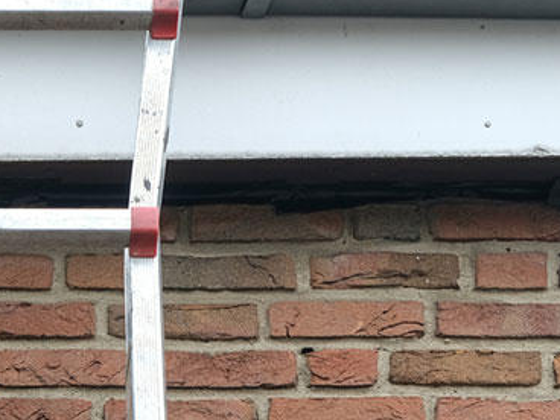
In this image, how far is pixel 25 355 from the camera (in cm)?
260

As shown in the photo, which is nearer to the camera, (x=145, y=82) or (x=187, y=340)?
(x=145, y=82)

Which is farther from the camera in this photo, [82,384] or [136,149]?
[82,384]

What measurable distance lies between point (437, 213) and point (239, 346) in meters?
0.40

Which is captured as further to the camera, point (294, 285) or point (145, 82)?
point (294, 285)

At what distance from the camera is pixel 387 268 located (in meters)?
2.69

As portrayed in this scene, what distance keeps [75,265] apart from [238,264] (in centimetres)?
27

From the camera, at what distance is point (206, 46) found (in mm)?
2502

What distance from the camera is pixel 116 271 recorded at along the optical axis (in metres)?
2.65

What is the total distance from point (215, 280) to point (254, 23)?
43 cm

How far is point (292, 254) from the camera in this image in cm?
268

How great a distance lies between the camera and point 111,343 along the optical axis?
8.59 ft

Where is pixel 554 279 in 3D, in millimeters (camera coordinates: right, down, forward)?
(449, 114, 2715)

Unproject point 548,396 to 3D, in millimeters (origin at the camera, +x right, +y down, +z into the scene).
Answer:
(433, 302, 2666)

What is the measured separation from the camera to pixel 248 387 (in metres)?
2.62

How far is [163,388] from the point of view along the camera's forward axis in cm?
192

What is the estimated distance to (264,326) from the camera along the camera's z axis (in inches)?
104

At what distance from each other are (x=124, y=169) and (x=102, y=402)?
38 cm

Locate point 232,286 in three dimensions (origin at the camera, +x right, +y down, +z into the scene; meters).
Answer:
(-0.08, 0.13, 2.66)

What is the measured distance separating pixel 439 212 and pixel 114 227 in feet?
2.76

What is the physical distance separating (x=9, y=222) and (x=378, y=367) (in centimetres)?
86
